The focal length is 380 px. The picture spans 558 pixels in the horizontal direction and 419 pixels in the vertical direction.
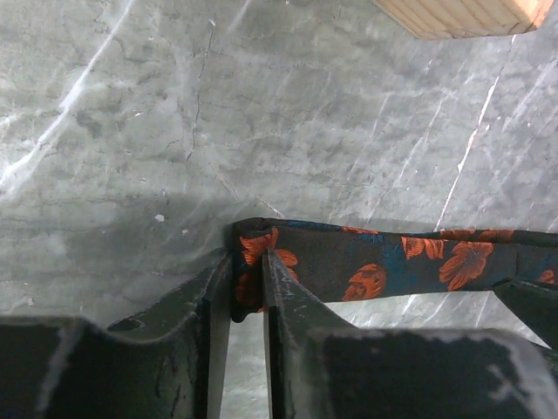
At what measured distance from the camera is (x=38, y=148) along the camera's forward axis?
0.356 feet

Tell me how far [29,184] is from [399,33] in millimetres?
149

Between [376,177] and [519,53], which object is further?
[519,53]

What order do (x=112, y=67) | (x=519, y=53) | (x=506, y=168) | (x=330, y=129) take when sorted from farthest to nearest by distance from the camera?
(x=506, y=168)
(x=519, y=53)
(x=330, y=129)
(x=112, y=67)

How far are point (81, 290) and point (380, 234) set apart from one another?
0.131 m

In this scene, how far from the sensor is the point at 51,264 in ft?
0.396

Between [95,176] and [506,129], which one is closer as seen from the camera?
[95,176]

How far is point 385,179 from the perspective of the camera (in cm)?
18.0

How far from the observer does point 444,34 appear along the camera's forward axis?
0.148 metres

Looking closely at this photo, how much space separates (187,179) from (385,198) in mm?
99

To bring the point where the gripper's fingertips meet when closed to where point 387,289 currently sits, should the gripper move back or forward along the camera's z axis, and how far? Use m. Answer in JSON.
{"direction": "forward", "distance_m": 0.039}

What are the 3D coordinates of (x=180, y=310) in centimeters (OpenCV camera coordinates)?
(-2.2, 2.3, 8.3)

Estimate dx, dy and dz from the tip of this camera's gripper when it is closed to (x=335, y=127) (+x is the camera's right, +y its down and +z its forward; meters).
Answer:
(0.036, -0.052, 0.009)

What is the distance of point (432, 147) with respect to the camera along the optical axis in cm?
18.9

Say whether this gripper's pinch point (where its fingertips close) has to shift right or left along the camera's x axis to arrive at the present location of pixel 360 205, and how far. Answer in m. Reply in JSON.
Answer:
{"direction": "right", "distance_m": 0.051}

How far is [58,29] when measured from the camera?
10.2 centimetres

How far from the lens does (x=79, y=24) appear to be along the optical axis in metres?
0.104

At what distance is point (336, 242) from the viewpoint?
0.165 metres

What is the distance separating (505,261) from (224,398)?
18.0cm

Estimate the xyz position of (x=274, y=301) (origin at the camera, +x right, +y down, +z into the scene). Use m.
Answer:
(-0.001, 0.022, 0.091)

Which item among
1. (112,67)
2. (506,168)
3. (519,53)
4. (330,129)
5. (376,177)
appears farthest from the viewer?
(506,168)

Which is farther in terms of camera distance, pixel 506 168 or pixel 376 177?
pixel 506 168

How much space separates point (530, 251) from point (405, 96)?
14.5 cm

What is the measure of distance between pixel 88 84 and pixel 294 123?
0.073 metres

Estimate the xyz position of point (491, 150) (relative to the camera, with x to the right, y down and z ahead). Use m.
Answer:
(0.117, -0.032, 0.211)

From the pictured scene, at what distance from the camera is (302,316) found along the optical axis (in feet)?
0.265

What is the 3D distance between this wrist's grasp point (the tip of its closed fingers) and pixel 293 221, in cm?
2.6
